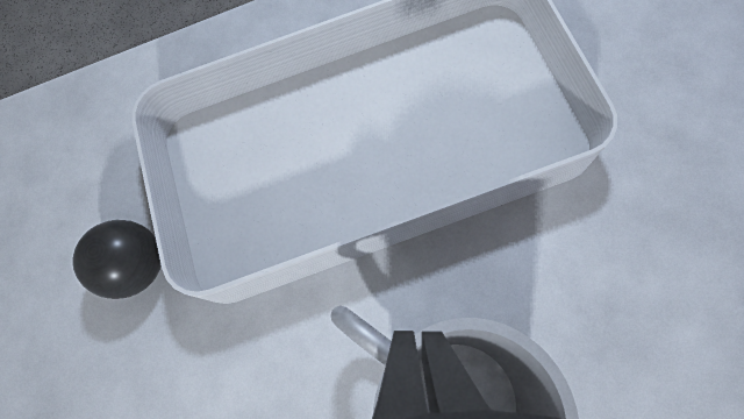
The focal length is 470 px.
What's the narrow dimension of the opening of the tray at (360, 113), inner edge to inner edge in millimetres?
140 mm.
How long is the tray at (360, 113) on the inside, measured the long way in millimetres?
267 mm.
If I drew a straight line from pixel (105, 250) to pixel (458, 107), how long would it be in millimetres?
235 mm.
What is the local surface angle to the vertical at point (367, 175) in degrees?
90 degrees.
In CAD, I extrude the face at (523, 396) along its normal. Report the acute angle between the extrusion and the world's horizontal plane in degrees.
5 degrees.
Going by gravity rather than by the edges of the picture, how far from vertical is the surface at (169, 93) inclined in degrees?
0 degrees.
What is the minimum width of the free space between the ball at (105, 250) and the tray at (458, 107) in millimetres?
9 mm.
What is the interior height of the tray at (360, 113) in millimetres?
39 mm.
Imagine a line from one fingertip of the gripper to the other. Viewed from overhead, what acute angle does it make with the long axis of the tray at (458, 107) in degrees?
20 degrees.
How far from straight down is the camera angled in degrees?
18 degrees.
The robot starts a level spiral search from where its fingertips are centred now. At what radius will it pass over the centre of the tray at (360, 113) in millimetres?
137 mm.
